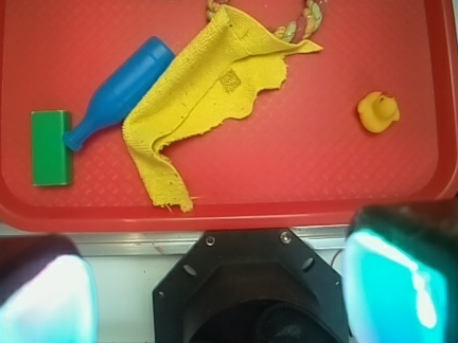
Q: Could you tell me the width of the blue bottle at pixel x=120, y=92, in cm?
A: I'd put it at 3.0 centimetres.
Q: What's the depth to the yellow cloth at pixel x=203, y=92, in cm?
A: 28.3 centimetres or so.
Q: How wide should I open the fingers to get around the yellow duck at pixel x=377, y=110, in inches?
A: I'd estimate 1.3 inches.
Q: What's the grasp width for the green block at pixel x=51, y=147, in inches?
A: Just about 1.1 inches.
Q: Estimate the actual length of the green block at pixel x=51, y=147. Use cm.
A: Approximately 5.9 centimetres.
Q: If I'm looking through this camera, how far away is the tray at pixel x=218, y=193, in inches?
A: About 11.2 inches from the camera.
